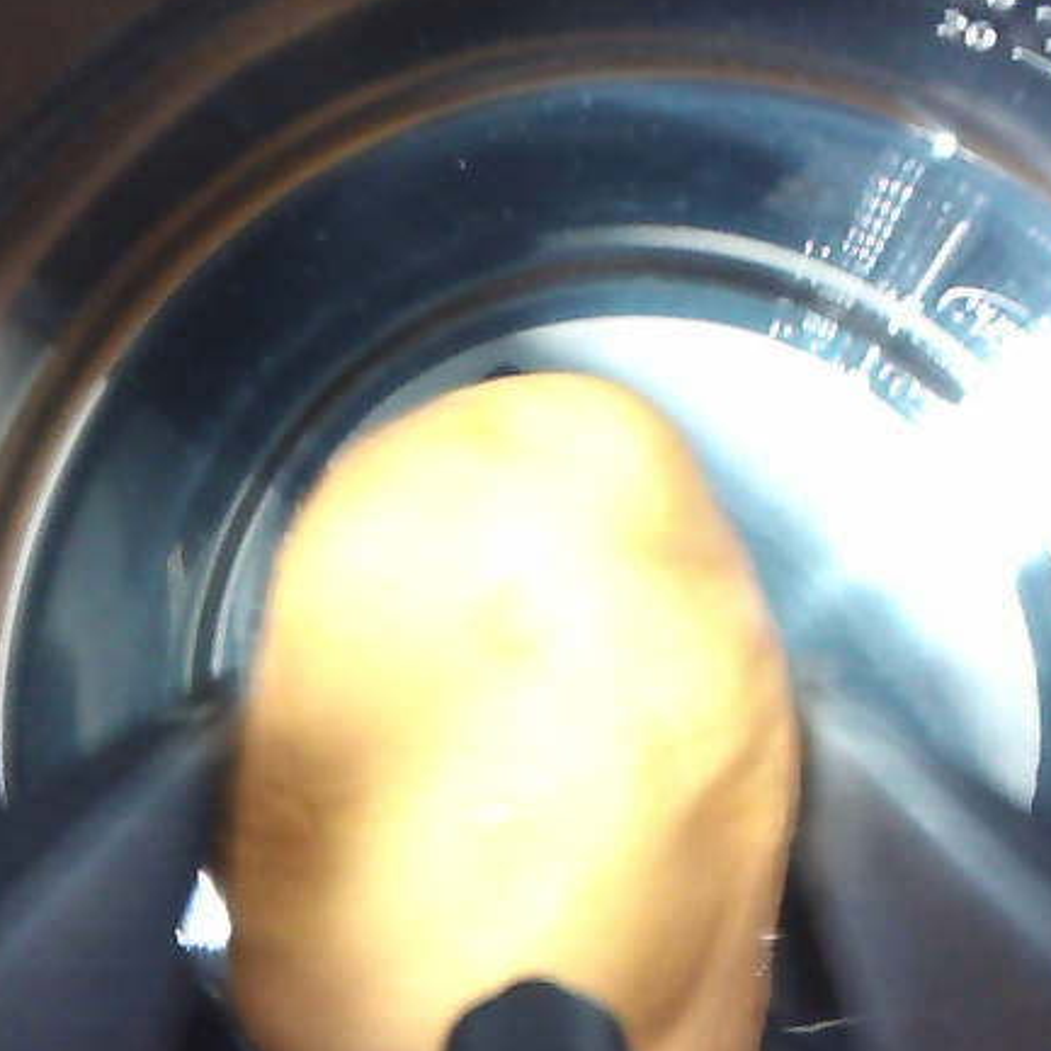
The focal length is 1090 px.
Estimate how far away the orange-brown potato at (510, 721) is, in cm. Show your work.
True size ≈ 5.8 cm
Edge pixels: (510, 377), (510, 984)
Apparent size = 984 - 377 = 607 px
Distance from the camera = focal length × true size / apparent size = 1090 × 5.8 / 607 = 10.4 cm
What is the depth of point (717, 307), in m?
0.18
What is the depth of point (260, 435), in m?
0.17
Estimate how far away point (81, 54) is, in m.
0.12
